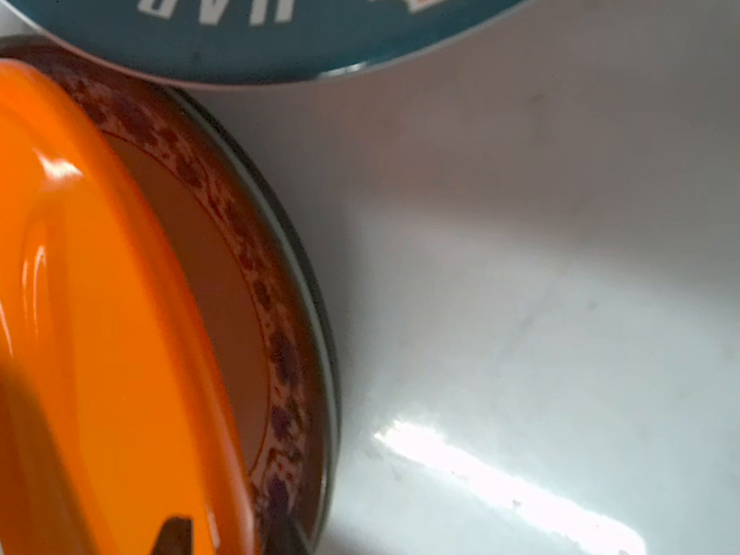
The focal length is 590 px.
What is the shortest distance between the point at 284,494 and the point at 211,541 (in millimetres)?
56

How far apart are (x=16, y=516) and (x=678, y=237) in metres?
0.174

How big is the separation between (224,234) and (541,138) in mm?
62

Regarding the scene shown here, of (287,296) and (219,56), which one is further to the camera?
(287,296)

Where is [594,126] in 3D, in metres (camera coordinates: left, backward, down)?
(-0.037, -0.111, -0.025)

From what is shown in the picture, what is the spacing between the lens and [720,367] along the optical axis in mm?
120

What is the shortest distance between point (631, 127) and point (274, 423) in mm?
84

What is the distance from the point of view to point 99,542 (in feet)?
0.479

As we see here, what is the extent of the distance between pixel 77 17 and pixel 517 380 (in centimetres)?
10.9

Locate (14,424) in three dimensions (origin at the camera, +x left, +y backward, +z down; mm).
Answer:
(103, -158, 41)

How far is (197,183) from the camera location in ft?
0.388

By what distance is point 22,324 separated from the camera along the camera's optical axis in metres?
0.146

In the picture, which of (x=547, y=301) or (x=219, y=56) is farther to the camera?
(x=547, y=301)

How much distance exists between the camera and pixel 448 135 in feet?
0.387

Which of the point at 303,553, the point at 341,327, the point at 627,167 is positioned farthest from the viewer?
the point at 341,327

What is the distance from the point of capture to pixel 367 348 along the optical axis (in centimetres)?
14.0

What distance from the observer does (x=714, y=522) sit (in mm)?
130

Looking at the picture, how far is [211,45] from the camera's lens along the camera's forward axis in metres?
0.093

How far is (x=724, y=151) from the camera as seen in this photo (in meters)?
0.108

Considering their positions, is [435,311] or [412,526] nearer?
[435,311]

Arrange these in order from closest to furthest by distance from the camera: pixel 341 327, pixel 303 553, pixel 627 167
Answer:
1. pixel 303 553
2. pixel 627 167
3. pixel 341 327

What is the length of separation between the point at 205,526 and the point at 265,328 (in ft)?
0.170

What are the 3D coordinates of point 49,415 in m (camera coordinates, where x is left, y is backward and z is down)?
(0.087, -0.149, 0.036)
